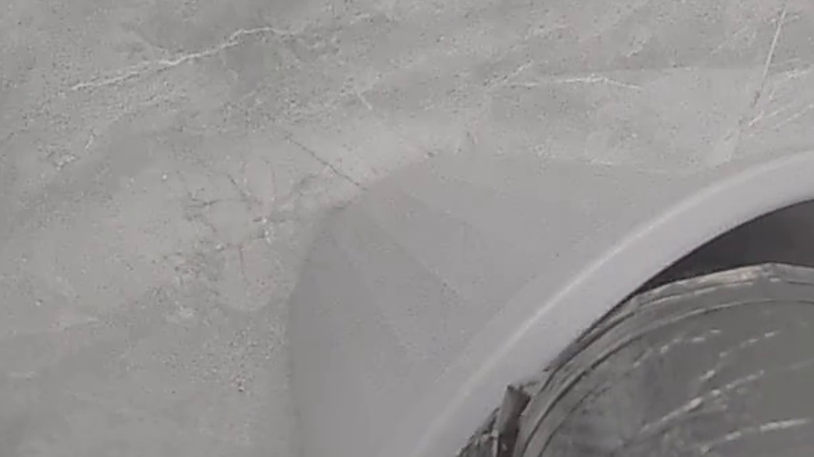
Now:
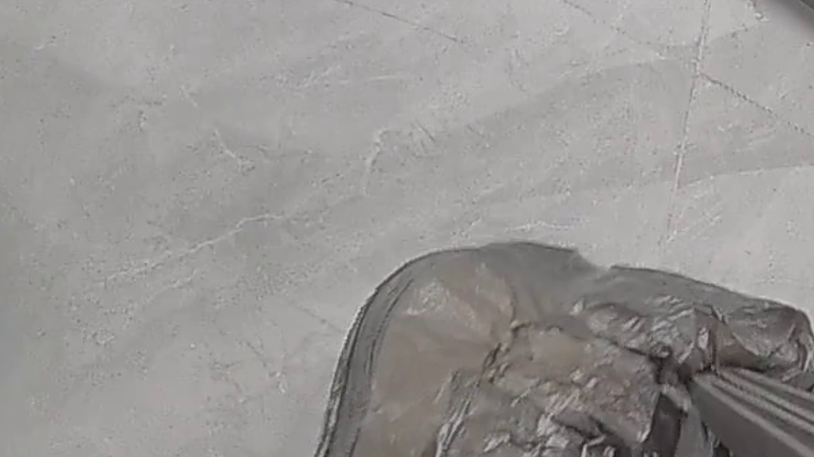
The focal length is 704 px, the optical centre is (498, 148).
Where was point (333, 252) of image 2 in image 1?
[344, 82]
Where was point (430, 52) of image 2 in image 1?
out of view
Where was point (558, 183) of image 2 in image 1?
[629, 34]
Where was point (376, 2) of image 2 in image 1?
out of view
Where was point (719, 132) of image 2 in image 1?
out of view
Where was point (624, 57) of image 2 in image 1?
out of view
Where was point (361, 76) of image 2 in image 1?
out of view
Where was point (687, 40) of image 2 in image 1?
out of view
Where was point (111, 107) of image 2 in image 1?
out of view
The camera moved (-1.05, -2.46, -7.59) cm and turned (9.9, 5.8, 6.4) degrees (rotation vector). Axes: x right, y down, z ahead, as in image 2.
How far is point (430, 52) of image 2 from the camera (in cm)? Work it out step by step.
In image 1: out of view, so can't triangulate
Depth by eye ≈ 43.3 cm
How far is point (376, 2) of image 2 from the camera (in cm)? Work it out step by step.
In image 1: out of view, so can't triangulate
Depth by eye ≈ 41.9 cm
